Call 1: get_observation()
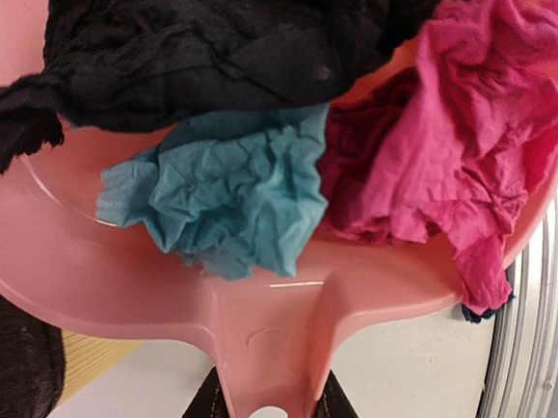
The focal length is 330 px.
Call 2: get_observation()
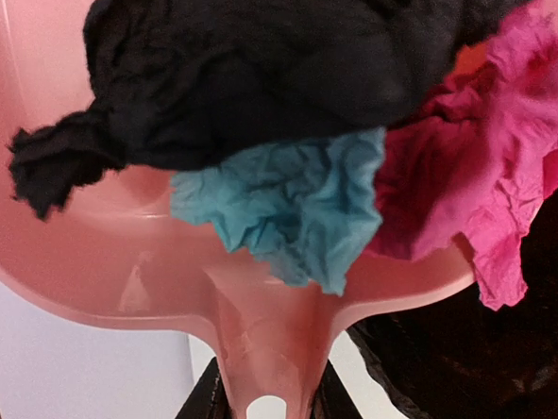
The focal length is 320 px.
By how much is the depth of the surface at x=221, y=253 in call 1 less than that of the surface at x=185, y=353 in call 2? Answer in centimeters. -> 55.7
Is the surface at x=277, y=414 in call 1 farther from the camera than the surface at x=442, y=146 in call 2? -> yes
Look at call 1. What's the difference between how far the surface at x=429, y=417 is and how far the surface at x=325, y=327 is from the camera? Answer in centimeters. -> 21.8
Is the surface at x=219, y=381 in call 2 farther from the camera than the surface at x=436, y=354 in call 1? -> no
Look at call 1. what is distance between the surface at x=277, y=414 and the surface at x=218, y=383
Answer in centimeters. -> 29.6
